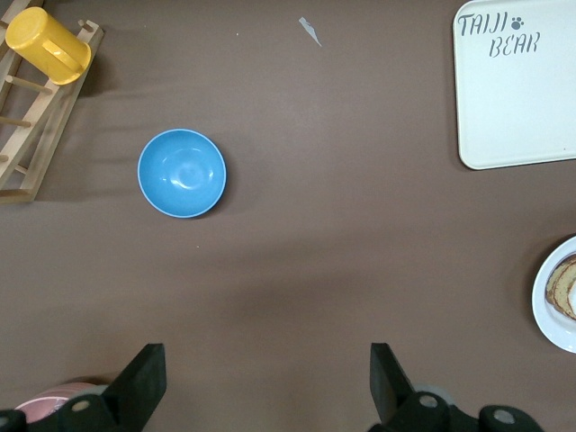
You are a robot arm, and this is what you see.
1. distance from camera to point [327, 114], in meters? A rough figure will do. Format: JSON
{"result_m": 0.57}
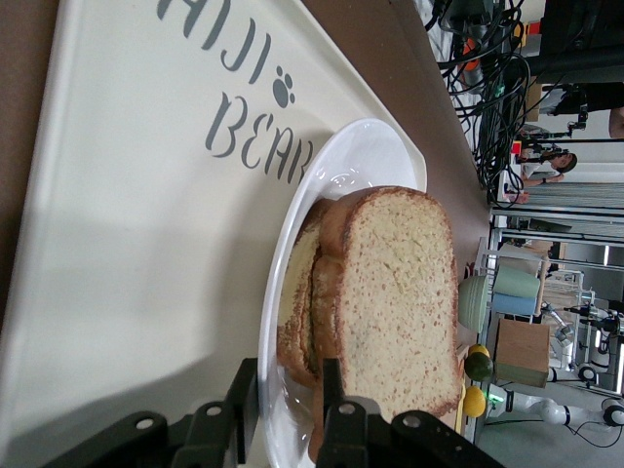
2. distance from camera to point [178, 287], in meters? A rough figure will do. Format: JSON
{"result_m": 0.15}
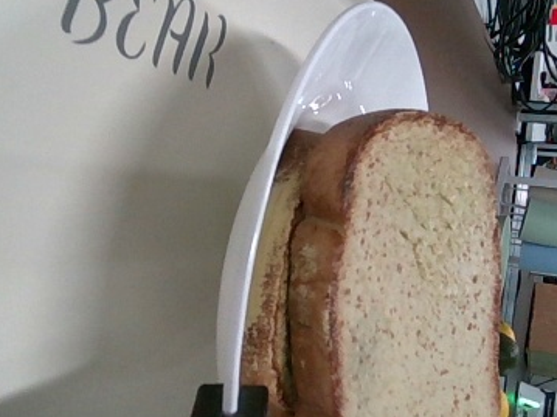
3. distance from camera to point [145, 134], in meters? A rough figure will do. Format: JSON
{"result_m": 0.20}
